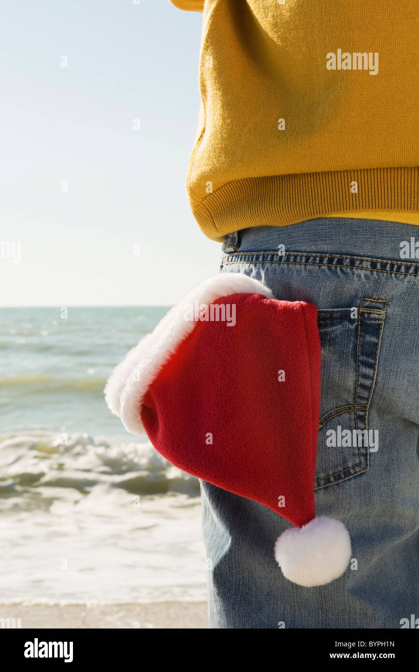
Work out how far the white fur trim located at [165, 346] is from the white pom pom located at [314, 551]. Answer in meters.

Estimated: 0.221 m.

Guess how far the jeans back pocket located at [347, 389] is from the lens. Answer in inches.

29.0 in.

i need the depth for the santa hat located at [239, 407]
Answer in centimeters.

Its depth is about 73.2 cm.

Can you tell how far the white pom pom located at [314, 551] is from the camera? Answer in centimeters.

Close to 72.0 cm.

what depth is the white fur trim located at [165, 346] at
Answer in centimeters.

Looks like 75.6 cm.

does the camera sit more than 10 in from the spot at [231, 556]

yes

